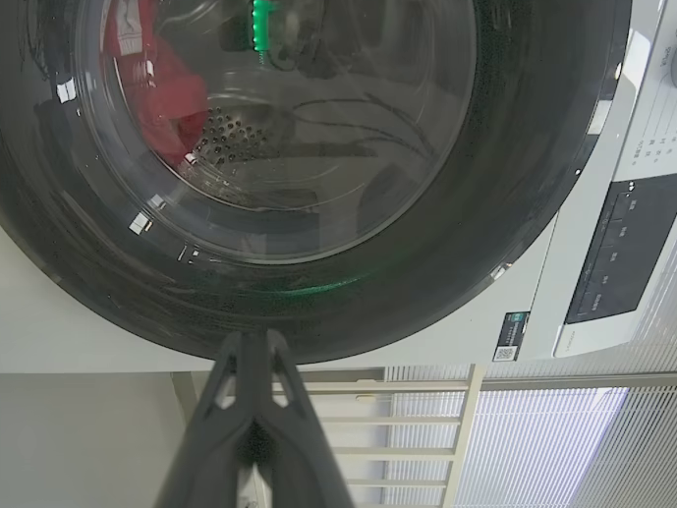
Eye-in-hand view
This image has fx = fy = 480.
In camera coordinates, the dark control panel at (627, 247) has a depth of 0.491 m.
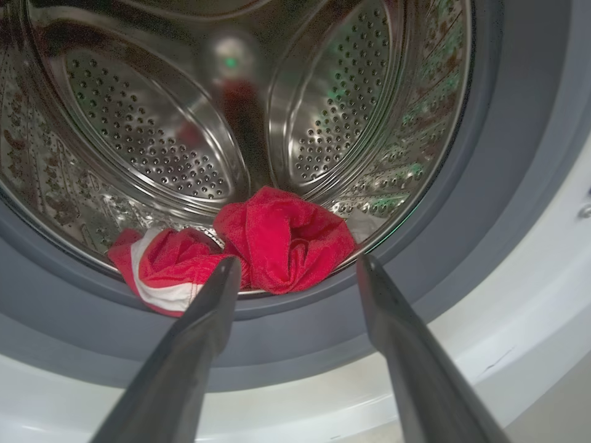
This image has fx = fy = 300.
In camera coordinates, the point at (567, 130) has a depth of 0.128 m.
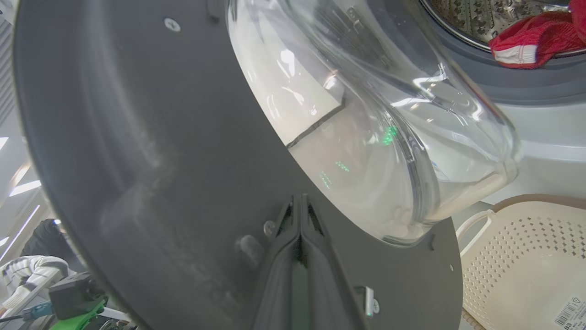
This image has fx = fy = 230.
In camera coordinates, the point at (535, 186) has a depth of 0.330 m.
